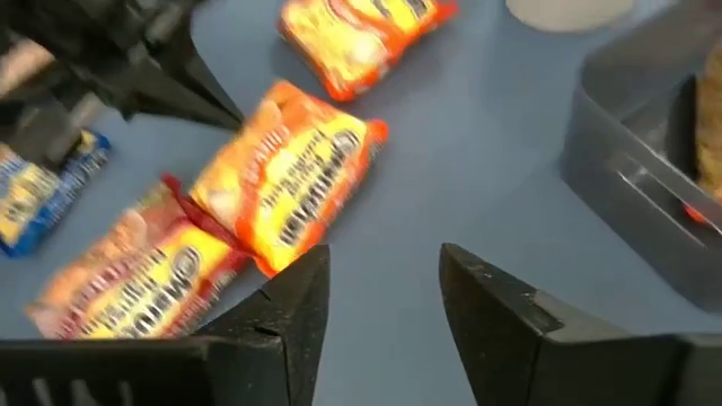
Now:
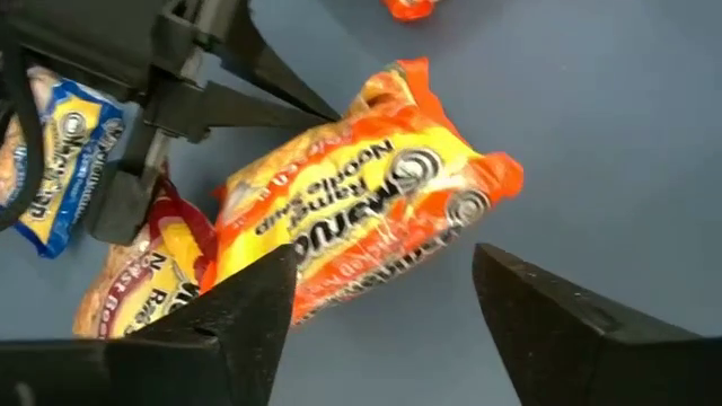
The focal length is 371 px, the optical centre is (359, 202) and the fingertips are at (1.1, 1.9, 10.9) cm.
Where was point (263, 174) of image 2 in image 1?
[231, 180]
